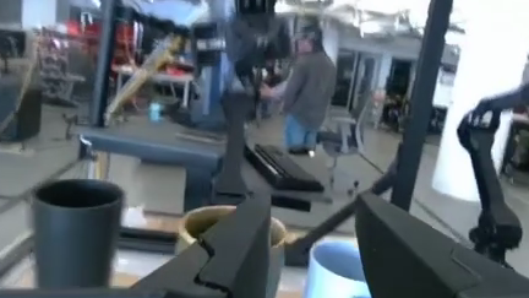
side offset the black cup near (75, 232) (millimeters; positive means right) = -180
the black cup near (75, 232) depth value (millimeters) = 327
